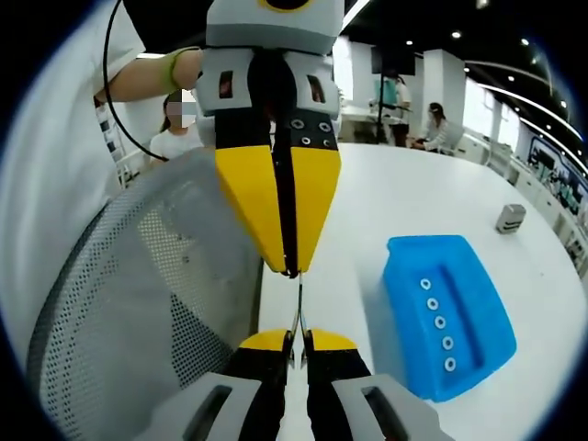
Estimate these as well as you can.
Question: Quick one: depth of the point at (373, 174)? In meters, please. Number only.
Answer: 0.44

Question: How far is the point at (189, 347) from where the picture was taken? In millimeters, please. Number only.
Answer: 139

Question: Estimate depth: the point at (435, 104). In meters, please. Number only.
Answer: 1.36

